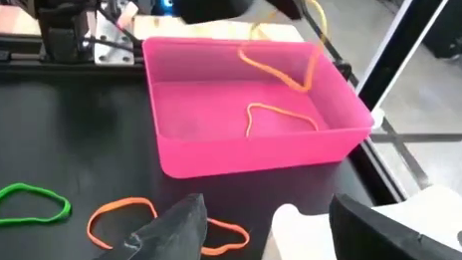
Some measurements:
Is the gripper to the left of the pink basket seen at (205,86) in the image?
No
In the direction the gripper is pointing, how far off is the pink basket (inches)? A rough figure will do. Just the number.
15
